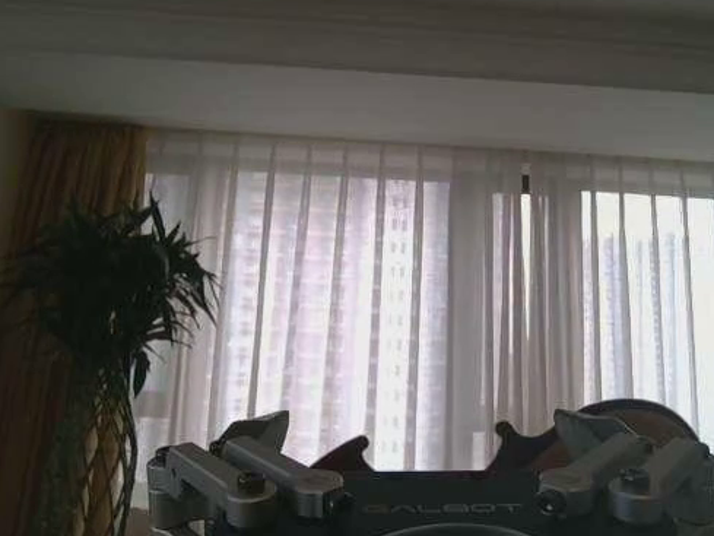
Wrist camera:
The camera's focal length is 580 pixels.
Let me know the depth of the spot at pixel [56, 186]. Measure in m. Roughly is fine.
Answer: Approx. 2.84 m
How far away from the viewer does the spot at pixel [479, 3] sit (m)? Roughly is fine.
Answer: Approx. 2.13 m
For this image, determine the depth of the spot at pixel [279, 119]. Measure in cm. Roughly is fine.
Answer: Approx. 270 cm
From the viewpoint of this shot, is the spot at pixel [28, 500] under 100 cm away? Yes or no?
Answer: No
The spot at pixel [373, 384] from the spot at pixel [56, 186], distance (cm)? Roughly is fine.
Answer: Approx. 179 cm
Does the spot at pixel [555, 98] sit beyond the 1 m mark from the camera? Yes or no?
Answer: Yes
